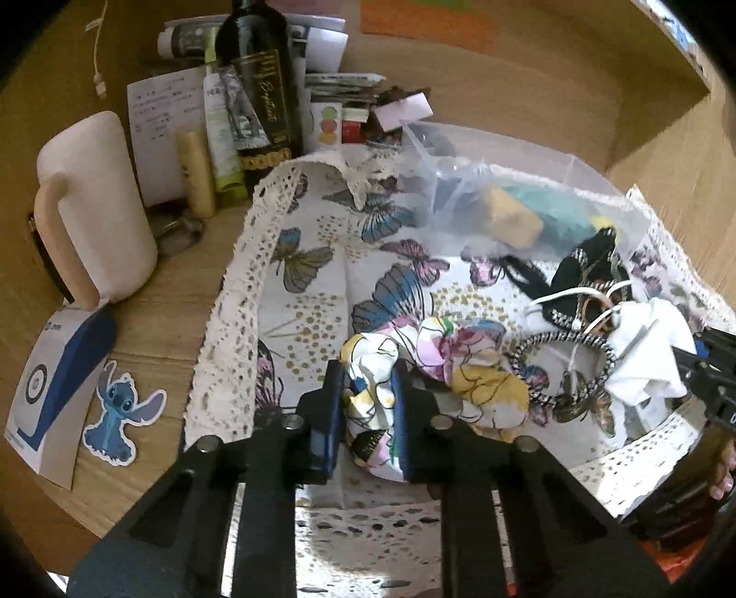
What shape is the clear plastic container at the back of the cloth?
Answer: A rectangular open box
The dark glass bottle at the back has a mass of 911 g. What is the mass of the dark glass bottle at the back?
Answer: 911 g
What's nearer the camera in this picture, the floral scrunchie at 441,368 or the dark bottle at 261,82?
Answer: The floral scrunchie.
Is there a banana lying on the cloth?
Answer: No, there is no banana on the cloth.
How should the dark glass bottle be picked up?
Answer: Grip it firmly around the body and keep it upright, since glass can break.
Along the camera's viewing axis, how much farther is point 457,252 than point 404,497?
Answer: 12.2 cm.
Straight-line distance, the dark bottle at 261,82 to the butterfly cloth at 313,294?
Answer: 18.5 cm.
